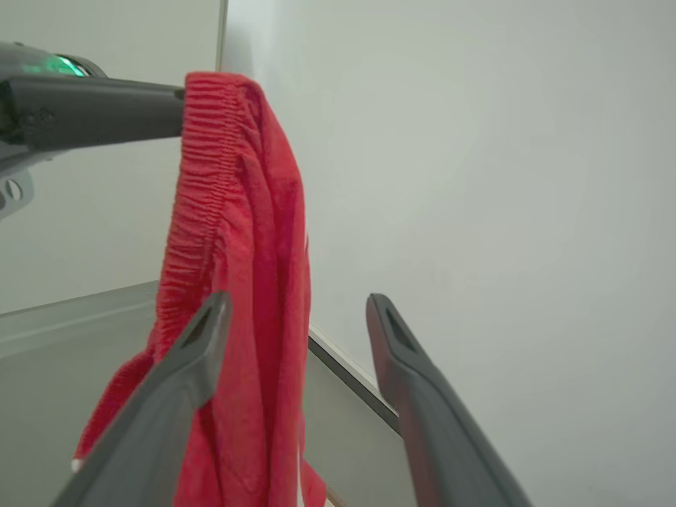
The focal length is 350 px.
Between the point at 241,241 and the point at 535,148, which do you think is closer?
the point at 241,241

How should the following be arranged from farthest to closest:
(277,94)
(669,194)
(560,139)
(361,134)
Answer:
(277,94), (361,134), (560,139), (669,194)

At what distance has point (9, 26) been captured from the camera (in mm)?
534

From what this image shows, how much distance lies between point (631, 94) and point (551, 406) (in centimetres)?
43.8

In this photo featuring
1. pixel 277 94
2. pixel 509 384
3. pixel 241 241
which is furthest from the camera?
pixel 277 94

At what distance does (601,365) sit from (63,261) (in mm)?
1047

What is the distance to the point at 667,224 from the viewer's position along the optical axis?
420 mm

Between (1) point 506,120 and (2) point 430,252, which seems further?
(2) point 430,252

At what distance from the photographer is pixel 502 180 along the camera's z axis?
0.551m

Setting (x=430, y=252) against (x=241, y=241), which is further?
(x=430, y=252)

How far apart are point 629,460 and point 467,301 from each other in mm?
310

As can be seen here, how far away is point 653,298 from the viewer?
437 millimetres

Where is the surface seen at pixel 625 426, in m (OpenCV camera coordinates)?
(0.393, 0.235, 0.467)

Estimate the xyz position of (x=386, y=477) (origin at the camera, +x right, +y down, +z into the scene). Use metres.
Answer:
(0.096, 0.444, 0.652)

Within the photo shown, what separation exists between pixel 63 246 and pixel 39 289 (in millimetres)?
125

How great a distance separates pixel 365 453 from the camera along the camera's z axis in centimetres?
69.4

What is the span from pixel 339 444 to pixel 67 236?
765 millimetres

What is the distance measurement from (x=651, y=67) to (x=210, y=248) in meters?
0.542

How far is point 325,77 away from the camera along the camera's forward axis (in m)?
0.790

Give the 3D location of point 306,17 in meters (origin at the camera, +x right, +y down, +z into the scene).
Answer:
(-0.073, -0.537, 0.802)

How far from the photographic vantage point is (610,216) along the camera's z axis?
46.0cm

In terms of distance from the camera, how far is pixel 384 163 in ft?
2.320

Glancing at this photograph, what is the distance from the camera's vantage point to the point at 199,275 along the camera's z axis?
11.1 cm
